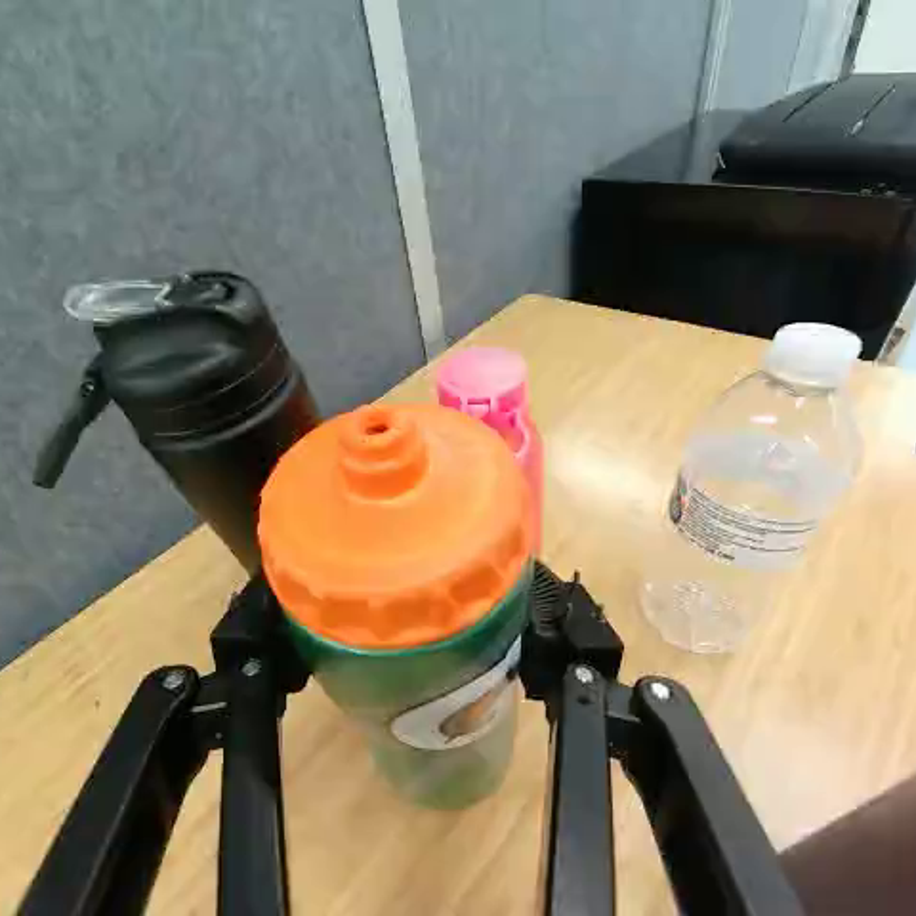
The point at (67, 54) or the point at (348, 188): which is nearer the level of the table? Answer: The point at (348, 188) is lower.
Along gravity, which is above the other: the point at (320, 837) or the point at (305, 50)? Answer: The point at (305, 50) is higher.
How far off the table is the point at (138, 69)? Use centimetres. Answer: It's 32.3 cm up.
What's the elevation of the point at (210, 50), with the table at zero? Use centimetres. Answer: It's 32.5 cm up.
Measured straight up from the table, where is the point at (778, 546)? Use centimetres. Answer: It's 11.4 cm up.
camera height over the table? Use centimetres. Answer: It's 30.5 cm up.
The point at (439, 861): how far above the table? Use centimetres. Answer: Its height is 0.0 cm.
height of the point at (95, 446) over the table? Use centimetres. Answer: Its height is 10.8 cm.
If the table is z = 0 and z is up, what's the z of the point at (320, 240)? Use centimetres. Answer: It's 17.5 cm up.
